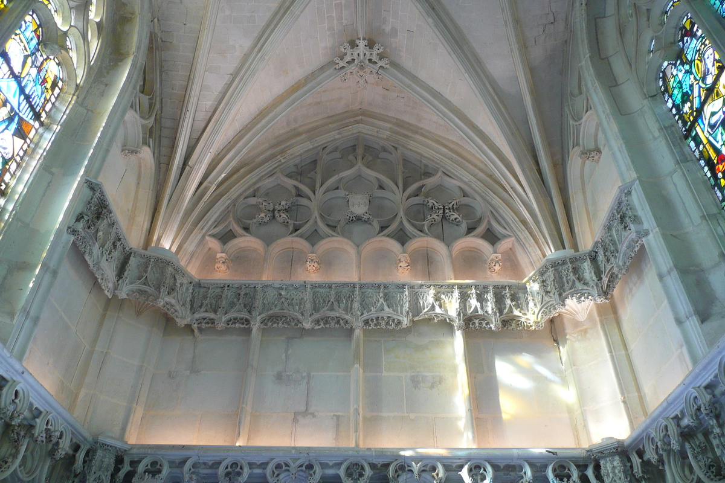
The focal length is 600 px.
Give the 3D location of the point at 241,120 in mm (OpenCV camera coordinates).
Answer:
(-2129, -2129, 10625)

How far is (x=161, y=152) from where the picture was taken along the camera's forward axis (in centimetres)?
979

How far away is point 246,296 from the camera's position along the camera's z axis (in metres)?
9.01

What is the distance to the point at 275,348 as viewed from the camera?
8.86 meters

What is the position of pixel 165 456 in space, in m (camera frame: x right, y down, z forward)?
(-2.31, 2.52, 7.10)

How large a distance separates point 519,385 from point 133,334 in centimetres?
541

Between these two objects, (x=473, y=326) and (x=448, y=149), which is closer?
(x=473, y=326)

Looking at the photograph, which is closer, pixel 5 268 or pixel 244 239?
pixel 5 268

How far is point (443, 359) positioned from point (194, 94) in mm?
5720

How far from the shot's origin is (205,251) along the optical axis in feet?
33.4

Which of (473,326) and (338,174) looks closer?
(473,326)

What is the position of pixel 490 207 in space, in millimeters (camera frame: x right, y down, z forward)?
(2263, -602, 10656)

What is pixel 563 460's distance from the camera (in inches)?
278

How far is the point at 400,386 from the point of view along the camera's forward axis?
27.9 feet

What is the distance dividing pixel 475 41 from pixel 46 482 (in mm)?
8714

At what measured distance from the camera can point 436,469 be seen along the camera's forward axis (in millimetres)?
7078

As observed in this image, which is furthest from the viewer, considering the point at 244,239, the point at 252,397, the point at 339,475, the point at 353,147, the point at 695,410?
the point at 353,147

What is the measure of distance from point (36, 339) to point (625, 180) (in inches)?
272

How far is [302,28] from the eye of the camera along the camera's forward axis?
10273 millimetres

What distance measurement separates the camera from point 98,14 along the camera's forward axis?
844cm

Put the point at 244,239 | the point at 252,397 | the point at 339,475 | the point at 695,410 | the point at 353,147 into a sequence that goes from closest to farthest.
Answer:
the point at 695,410, the point at 339,475, the point at 252,397, the point at 244,239, the point at 353,147

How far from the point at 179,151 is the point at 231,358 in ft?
11.2

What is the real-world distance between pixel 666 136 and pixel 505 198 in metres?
3.54
